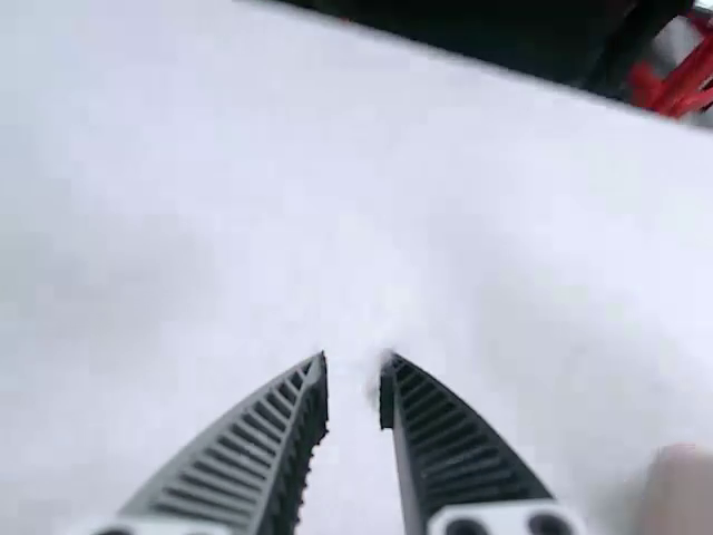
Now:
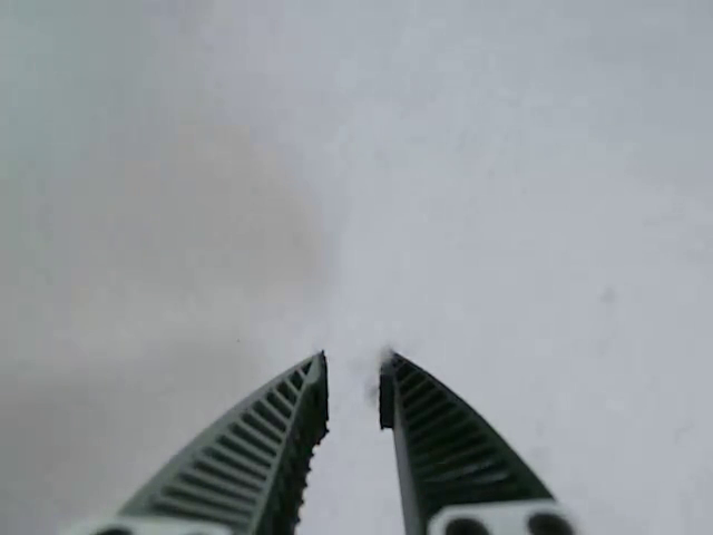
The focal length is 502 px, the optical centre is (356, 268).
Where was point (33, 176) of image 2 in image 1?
out of view
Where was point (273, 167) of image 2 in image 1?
[29, 248]
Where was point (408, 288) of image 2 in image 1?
[149, 297]
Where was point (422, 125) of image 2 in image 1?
[134, 192]
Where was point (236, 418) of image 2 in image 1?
on the gripper
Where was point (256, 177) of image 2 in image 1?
[18, 258]
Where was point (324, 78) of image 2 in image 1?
[56, 183]
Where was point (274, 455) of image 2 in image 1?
on the gripper
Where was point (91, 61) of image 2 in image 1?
out of view
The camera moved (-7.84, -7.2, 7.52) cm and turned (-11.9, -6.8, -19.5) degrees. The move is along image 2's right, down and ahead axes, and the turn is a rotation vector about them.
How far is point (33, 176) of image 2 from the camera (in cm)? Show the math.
Match in image 1: out of view, so can't triangulate
Estimated depth ≈ 15.9 cm
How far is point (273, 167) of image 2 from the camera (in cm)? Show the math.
Match in image 1: (29, 248)
Lens distortion: small
Corrected for the turn = (29, 248) rotated by (11.9, 6.8, 19.5) degrees = (135, 50)
Shift in x = 135 - 273 = -138 px
Pixels from centre = 135 - 356 = -221 px
Depth = (focal length · move right - pixels from centre · move ahead) / shift = (502 · (-7.84) - (-221) · 7.52) / (-138) = (-3935.68 - (-1661.92)) / (-138) = -2273.76 / (-138) = 16.5 cm
